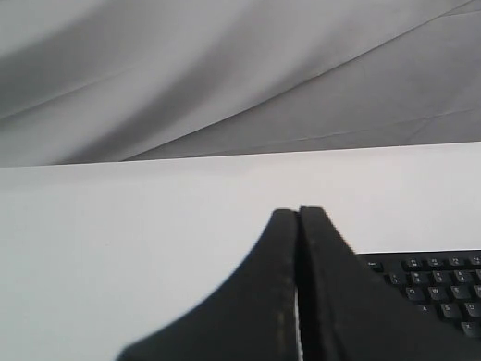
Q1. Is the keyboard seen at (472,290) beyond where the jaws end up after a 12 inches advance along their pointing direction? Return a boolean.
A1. false

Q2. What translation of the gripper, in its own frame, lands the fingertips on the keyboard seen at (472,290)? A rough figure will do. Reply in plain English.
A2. In the end effector's own frame, reaching the keyboard seen at (472,290) takes a move of 4 inches to the right, 4 inches down and 5 inches forward.

